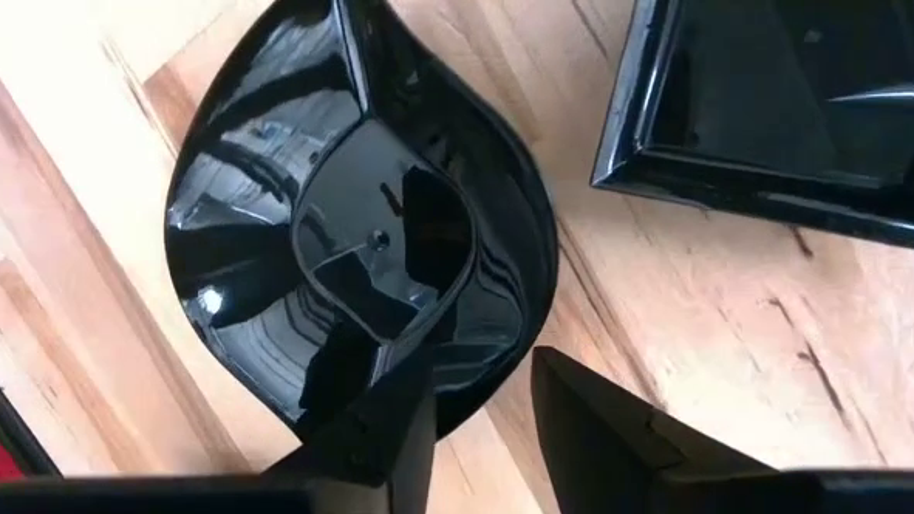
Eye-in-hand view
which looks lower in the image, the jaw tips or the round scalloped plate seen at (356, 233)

The jaw tips are lower in the image.

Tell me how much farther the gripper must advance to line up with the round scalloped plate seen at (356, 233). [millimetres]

Approximately 6 millimetres.

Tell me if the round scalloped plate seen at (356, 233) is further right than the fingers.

No

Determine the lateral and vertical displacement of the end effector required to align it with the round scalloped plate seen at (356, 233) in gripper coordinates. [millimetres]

The gripper should go 28 millimetres to the left and 28 millimetres up.

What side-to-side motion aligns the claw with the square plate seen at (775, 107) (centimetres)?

5.0 centimetres to the right, roughly.

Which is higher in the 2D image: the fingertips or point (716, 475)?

The fingertips are higher in the 2D image.

